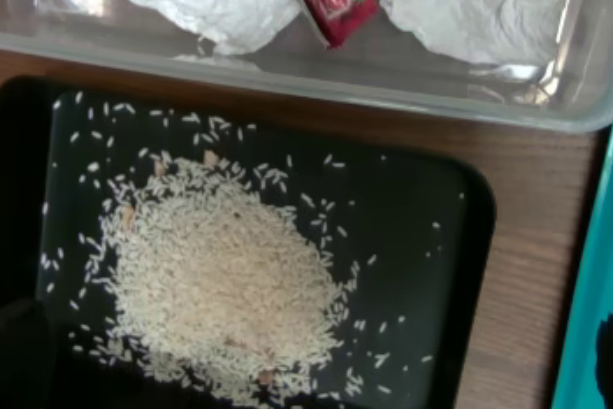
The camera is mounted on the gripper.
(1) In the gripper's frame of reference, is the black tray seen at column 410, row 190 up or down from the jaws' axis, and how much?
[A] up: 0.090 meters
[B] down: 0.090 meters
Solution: [B]
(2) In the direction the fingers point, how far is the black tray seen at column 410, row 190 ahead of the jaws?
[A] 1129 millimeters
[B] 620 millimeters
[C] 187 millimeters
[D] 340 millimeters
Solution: [C]
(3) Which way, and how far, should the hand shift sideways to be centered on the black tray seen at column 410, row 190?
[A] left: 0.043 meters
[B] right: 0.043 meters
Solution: [B]
